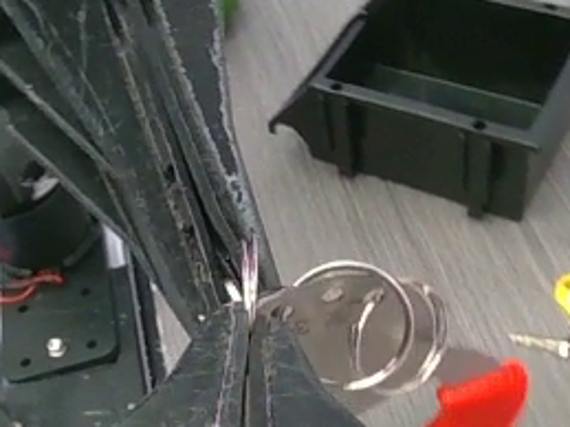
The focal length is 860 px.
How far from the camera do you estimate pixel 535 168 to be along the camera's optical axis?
49.0cm

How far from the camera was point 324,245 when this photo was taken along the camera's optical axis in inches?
20.97

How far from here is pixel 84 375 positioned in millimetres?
494

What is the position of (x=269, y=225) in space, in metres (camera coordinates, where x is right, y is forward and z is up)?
(-0.010, 0.550, -0.008)

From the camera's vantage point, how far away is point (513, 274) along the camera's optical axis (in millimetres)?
499

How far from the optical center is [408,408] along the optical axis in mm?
447

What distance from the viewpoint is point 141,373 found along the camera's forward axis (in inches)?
19.31

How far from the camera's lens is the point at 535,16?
532mm

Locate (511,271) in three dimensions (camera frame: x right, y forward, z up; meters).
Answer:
(0.131, 0.501, -0.034)

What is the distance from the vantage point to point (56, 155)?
0.661 ft

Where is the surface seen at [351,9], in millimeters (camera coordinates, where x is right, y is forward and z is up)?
(51, 682, 160)

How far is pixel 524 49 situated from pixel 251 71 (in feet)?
0.661

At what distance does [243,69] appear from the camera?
0.654 metres
